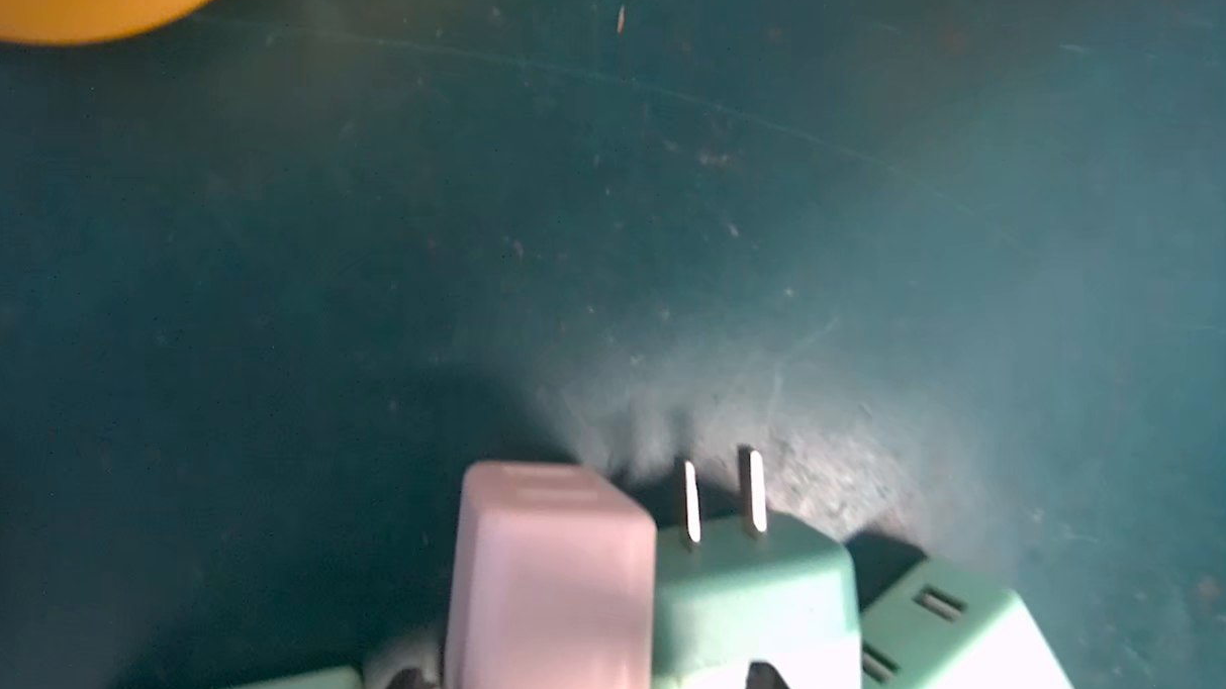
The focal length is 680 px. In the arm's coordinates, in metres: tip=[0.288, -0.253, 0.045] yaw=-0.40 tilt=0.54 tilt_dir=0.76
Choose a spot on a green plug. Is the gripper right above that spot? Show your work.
Green plug: at (755, 590)
Where the gripper would land: (587, 660)
Gap right in the picture ≈ 0.028 m
Gap up in the picture ≈ 0.004 m
Picture right, in the arm's axes = (cos(yaw), sin(yaw)) = (cos(-0.40), sin(-0.40)) = (0.921, -0.389)
Picture up, in the arm's axes = (-sin(yaw), cos(yaw)) = (0.389, 0.921)
Move = gap right × picture right + gap up × picture up = 0.028 × (0.921, -0.389) + 0.004 × (0.389, 0.921) = (0.027, -0.007) m
Goal = tip + move = (0.288, -0.253) + (0.027, -0.007) = (0.315, -0.260) m
Length of the move = √(0.027² + (-0.007)²) = 0.028 m
Lined up (within 0.02 m)? 0.028 ≥ 0.02, so no
